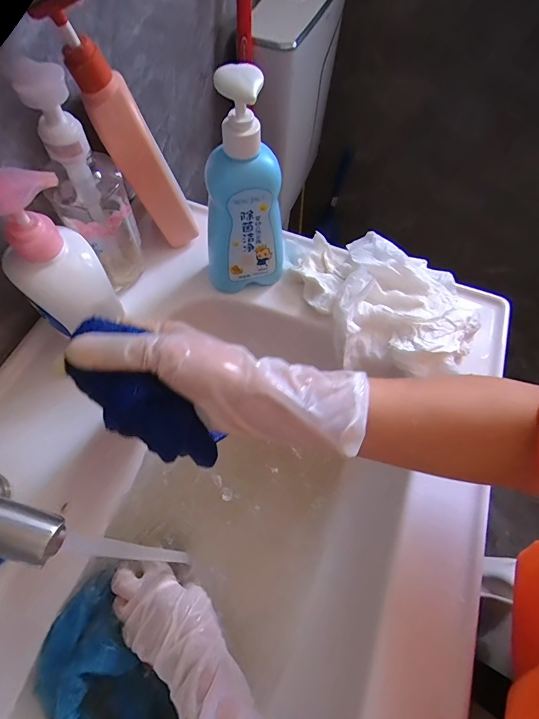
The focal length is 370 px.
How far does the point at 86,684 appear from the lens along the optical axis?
34.8 cm

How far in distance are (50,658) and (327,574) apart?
0.922ft

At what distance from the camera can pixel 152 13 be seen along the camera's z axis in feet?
1.346

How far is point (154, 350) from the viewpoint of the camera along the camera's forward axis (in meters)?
0.226

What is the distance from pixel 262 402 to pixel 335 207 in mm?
1280

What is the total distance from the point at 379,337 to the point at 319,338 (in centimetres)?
6.5

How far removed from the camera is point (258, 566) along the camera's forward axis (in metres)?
0.398

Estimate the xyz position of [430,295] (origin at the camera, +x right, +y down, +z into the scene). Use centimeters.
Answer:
(17.9, -7.1, 41.3)

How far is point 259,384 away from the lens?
23.4 cm

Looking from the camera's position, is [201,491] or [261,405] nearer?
[261,405]

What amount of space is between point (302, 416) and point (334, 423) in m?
0.021

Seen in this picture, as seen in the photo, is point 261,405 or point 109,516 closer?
point 261,405

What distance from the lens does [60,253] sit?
11.86 inches

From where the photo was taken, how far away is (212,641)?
0.332 metres

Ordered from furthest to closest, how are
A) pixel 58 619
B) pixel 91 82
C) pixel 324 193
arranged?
pixel 324 193
pixel 58 619
pixel 91 82

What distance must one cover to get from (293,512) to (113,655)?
0.728 feet

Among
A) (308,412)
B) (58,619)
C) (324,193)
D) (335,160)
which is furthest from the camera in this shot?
(324,193)

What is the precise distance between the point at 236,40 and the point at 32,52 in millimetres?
381

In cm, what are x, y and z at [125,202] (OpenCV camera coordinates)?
(-14.1, -15.3, 36.1)

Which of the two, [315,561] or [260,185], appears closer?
[260,185]

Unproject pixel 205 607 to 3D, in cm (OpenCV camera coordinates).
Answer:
(-6.4, 24.5, 36.3)

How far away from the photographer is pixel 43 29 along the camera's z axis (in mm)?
296

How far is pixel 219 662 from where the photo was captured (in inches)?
12.33
